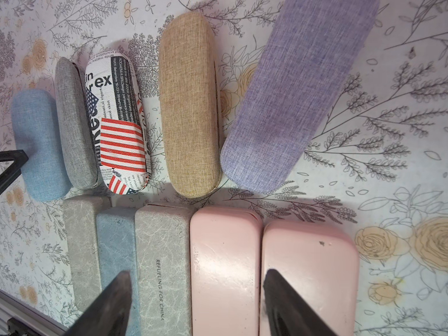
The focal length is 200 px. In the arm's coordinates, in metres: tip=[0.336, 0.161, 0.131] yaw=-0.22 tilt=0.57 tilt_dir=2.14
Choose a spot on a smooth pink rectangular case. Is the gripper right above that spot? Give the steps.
Smooth pink rectangular case: pixel (226, 230)
Going straight down, the gripper lands at: (240, 224)
Offset right in the image ≈ -0.013 m
Offset up in the image ≈ -0.007 m
Image right, in the arm's axes = (cos(yaw), sin(yaw)) = (cos(-0.22), sin(-0.22)) = (0.976, -0.218)
Image up, in the arm's axes = (-sin(yaw), cos(yaw)) = (0.218, 0.976)
Move = offset right × image right + offset up × image up = -0.013 × (0.976, -0.218) + (-0.007) × (0.218, 0.976) = (-0.014, -0.004) m
New position = tip + move = (0.336, 0.161) + (-0.014, -0.004) = (0.322, 0.157) m
Distance to move = √((-0.014)² + (-0.004)²) = 0.015 m
Lined up (within 0.02 m)? 0.015 < 0.02, so yes
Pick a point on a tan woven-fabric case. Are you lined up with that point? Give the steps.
Tan woven-fabric case: pixel (187, 64)
Going straight down, the gripper lands at: (240, 224)
Offset right in the image ≈ -0.050 m
Offset up in the image ≈ 0.137 m
Image right, in the arm's axes = (cos(yaw), sin(yaw)) = (cos(-0.22), sin(-0.22)) = (0.976, -0.218)
Image up, in the arm's axes = (-sin(yaw), cos(yaw)) = (0.218, 0.976)
Move = offset right × image right + offset up × image up = -0.050 × (0.976, -0.218) + 0.137 × (0.218, 0.976) = (-0.019, 0.145) m
New position = tip + move = (0.336, 0.161) + (-0.019, 0.145) = (0.317, 0.306) m
Distance to move = √((-0.019)² + 0.145²) = 0.146 m
Lined up (within 0.02 m)? 0.146 ≥ 0.02, so no
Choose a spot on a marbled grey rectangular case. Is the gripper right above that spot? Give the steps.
Marbled grey rectangular case: pixel (164, 219)
Going straight down, the gripper lands at: (240, 224)
Offset right in the image ≈ -0.079 m
Offset up in the image ≈ -0.004 m
Image right, in the arm's axes = (cos(yaw), sin(yaw)) = (cos(-0.22), sin(-0.22)) = (0.976, -0.218)
Image up, in the arm's axes = (-sin(yaw), cos(yaw)) = (0.218, 0.976)
Move = offset right × image right + offset up × image up = -0.079 × (0.976, -0.218) + (-0.004) × (0.218, 0.976) = (-0.078, 0.013) m
New position = tip + move = (0.336, 0.161) + (-0.078, 0.013) = (0.258, 0.174) m
Distance to move = √((-0.078)² + 0.013²) = 0.079 m
Lined up (within 0.02 m)? 0.079 ≥ 0.02, so no
